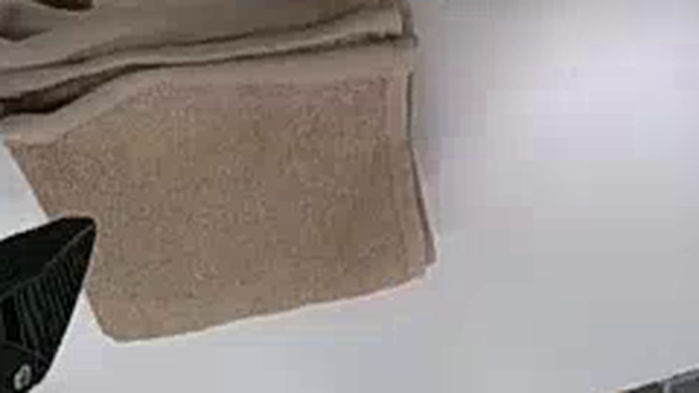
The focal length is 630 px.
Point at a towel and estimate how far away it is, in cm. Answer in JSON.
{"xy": [193, 106], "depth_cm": 26.0}
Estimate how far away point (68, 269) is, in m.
0.171
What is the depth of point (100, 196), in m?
0.277
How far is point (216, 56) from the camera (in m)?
0.239
